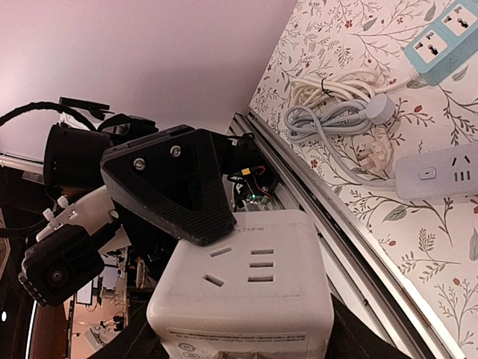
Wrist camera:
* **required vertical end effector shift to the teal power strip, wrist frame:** up by 133 millimeters
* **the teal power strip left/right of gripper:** right
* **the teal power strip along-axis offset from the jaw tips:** 159 millimeters
